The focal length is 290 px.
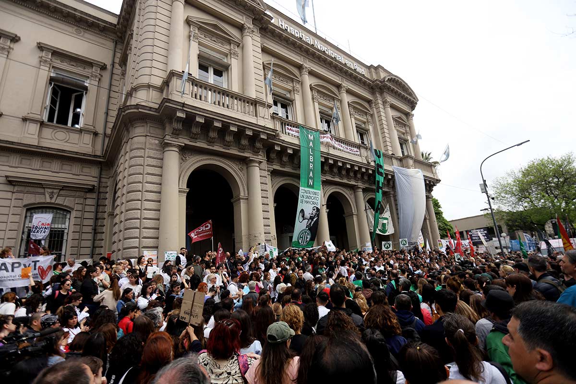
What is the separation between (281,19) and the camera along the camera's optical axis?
18922 millimetres

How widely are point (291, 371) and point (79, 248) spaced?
14874 mm

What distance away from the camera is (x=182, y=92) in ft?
37.6

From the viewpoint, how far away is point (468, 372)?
2.34 m

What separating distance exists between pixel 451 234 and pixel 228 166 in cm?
4935

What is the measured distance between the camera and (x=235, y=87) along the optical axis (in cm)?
1455

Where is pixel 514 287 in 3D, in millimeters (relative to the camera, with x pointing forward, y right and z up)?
(3727, 2942, -1242)

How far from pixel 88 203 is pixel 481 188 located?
27093 millimetres

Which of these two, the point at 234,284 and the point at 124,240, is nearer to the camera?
the point at 234,284

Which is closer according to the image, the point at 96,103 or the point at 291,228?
the point at 96,103

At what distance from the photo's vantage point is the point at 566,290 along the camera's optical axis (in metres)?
3.16

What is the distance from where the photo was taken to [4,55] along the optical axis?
13461 millimetres

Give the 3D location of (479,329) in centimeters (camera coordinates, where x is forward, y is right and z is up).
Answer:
(327, 218, -156)

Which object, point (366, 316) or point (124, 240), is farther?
point (124, 240)

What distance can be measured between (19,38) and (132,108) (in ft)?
27.9

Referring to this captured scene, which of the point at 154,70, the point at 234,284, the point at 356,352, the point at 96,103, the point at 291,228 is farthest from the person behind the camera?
the point at 291,228

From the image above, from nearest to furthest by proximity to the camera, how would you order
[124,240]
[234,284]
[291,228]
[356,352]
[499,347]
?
[356,352]
[499,347]
[234,284]
[124,240]
[291,228]

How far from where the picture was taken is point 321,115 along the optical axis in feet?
69.3

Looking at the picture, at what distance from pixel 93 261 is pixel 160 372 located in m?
14.4

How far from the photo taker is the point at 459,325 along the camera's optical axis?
8.39 ft

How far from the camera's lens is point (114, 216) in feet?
42.6

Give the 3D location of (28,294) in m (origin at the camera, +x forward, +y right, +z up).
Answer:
(7.93, -7.16, -2.81)

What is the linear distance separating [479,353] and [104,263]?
9.92 metres
